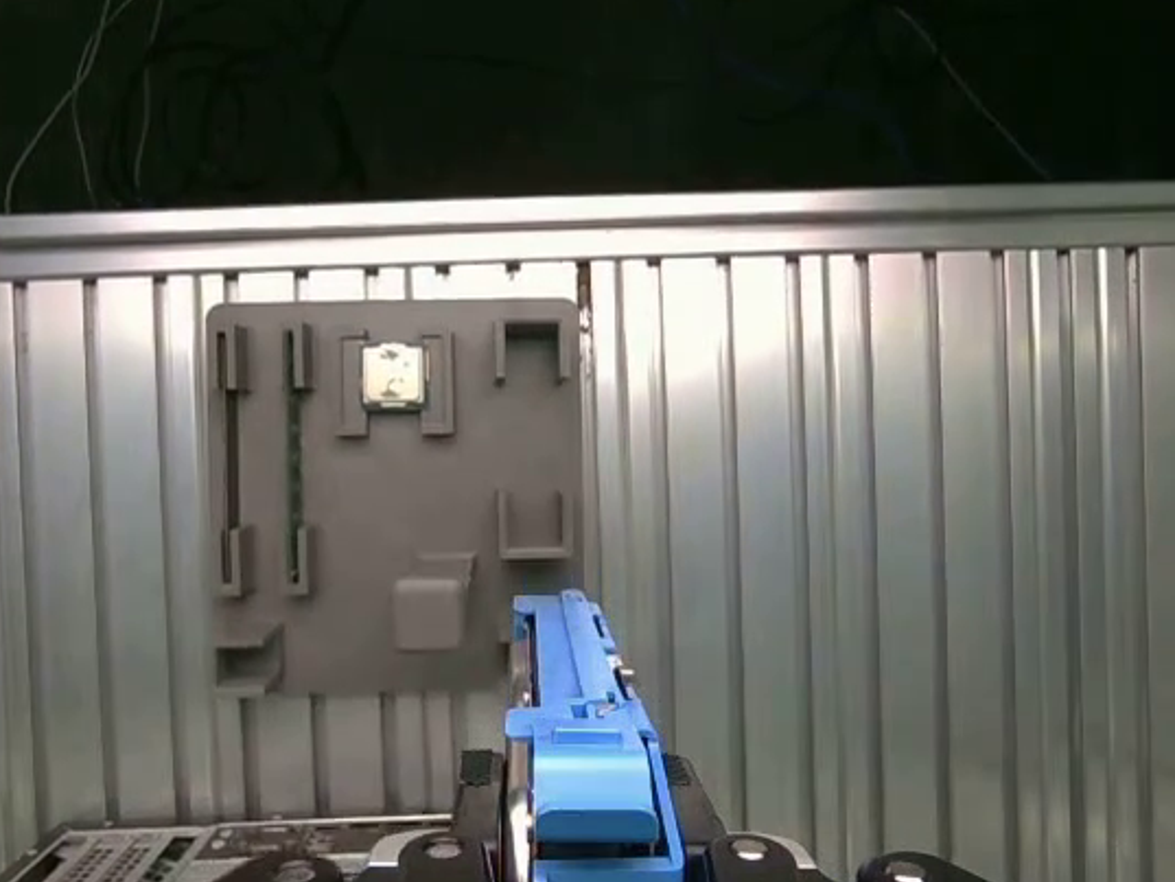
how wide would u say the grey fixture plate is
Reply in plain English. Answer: It's about 0.205 m across.
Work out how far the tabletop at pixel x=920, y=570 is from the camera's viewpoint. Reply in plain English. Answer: Depth: 0.498 m.
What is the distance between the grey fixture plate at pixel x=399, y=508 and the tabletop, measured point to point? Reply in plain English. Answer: They're about 0.301 m apart.
